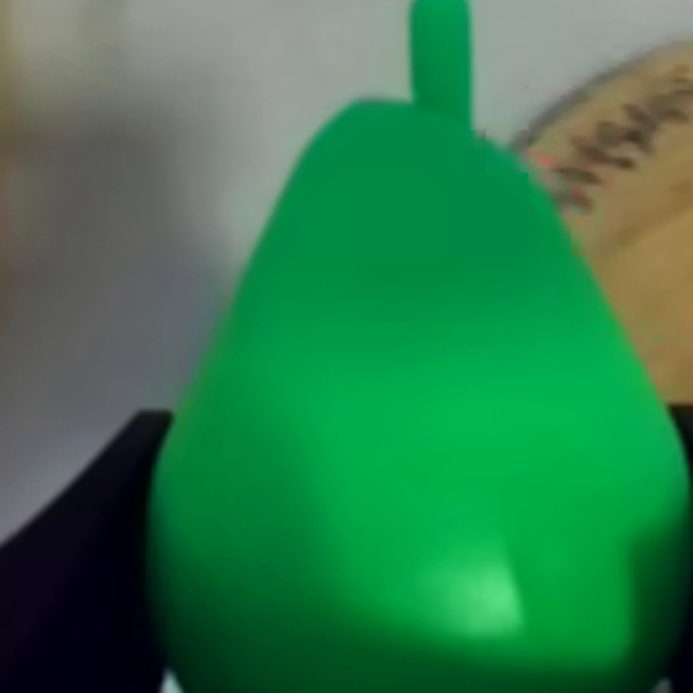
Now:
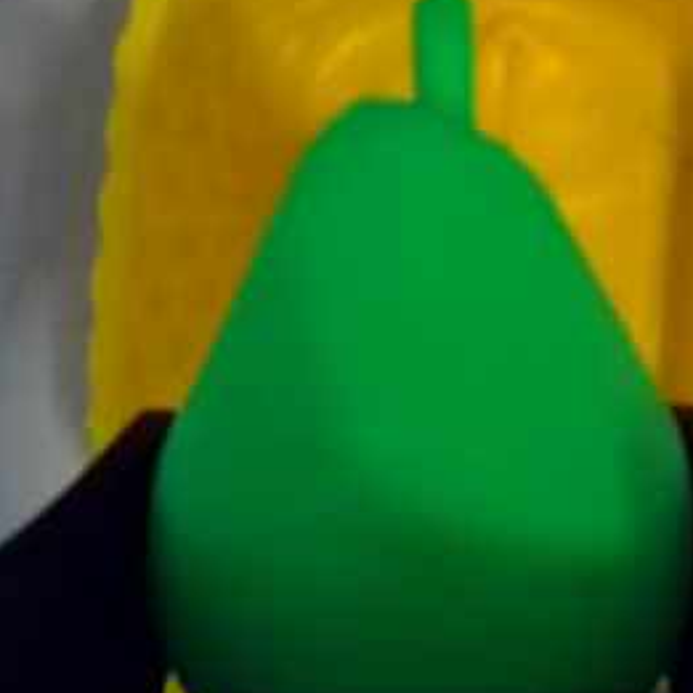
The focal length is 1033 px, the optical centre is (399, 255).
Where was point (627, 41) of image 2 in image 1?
out of view
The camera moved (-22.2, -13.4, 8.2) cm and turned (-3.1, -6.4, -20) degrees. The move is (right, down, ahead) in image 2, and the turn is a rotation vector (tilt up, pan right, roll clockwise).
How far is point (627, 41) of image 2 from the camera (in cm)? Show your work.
Same point in image 1: out of view, so can't triangulate
Depth by eye ≈ 31.1 cm
